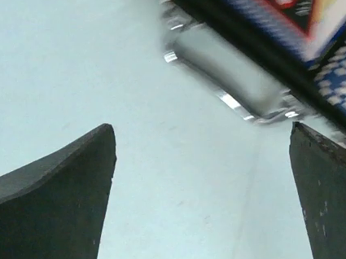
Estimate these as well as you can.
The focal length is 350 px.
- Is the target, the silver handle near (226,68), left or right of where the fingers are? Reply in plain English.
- To line up with the silver handle near (226,68), the gripper must shift right.
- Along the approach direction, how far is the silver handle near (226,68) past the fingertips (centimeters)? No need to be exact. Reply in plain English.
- Ignoring sideways offset, the silver handle near (226,68) is ahead of the fingertips along the gripper's pointing direction by 11 cm.
